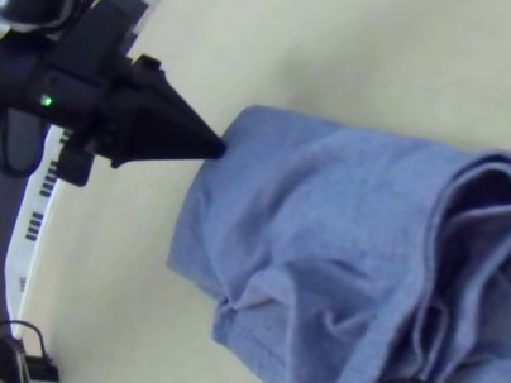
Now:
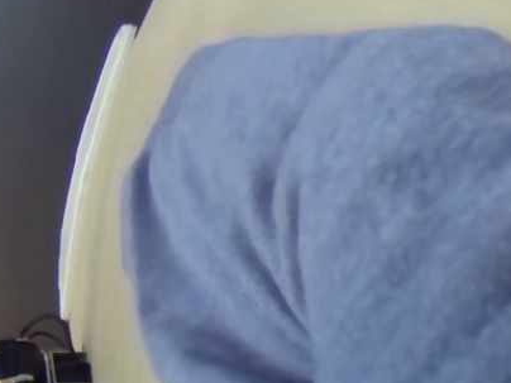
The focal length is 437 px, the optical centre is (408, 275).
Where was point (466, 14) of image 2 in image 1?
[375, 124]
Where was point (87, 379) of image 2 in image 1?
[58, 381]
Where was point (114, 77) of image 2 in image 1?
hidden
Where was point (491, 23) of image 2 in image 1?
[386, 130]
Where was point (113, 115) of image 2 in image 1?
hidden
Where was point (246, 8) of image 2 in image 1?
[238, 94]
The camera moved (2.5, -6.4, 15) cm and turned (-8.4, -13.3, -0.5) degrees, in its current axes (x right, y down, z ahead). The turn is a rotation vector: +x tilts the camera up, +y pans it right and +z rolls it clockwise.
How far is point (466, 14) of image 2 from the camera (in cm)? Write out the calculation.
In image 1: (375, 124)
Lens distortion: too large to triangulate
Depth by eye ~ 11.7 cm
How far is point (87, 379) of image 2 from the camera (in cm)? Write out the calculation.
In image 1: (58, 381)
Lens distortion: too large to triangulate
Depth by eye ~ 43.7 cm
